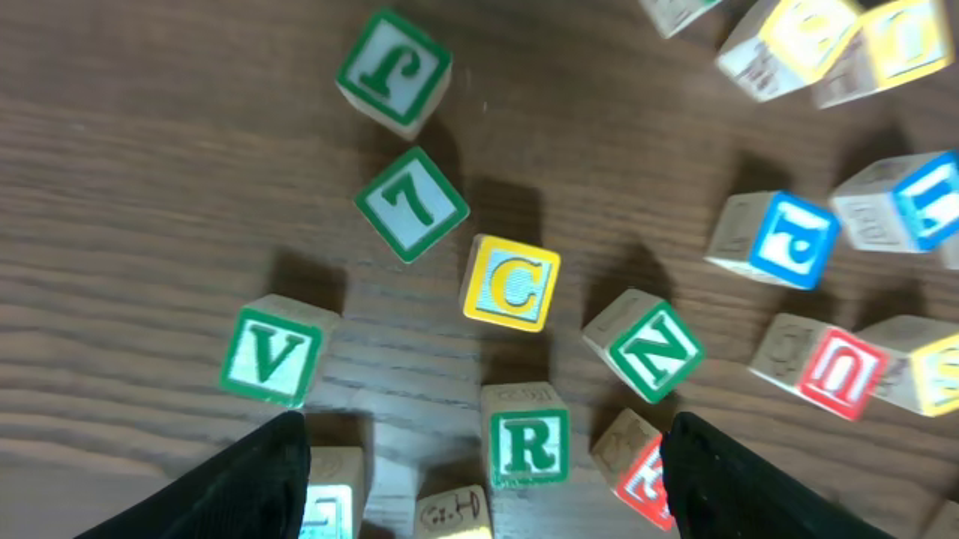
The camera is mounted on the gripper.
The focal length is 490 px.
### From the camera's view, to sweep the green-lettered block at (285,328) away from the gripper, do you sweep to the left?
yes

### Suppose the green-lettered block at (285,328) is rotated so it points at the yellow block at (514,270). Does it then point left or right in the camera's view?
right

